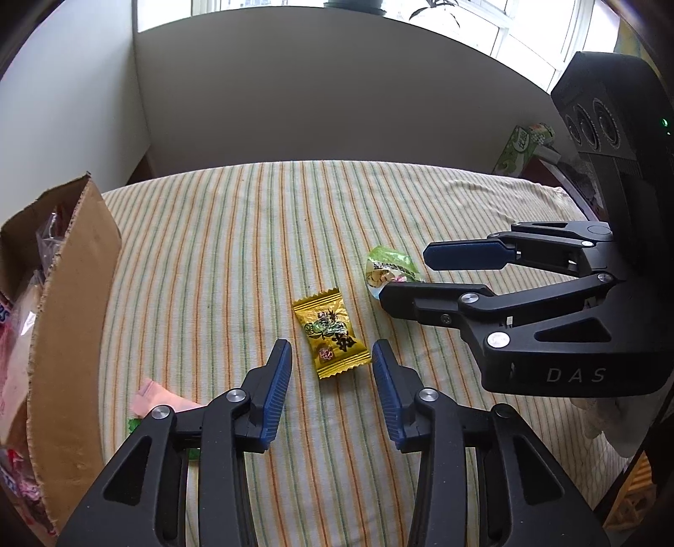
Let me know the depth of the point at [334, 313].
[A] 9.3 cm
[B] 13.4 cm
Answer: [B] 13.4 cm
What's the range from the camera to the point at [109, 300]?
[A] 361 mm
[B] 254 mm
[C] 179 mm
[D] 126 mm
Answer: [D] 126 mm
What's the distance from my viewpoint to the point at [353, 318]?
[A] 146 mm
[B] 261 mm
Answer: [A] 146 mm
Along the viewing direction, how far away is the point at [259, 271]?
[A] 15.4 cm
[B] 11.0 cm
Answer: [A] 15.4 cm
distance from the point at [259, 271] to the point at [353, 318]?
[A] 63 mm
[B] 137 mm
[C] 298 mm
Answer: [A] 63 mm
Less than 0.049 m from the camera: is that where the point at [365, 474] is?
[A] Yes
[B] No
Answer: [B] No
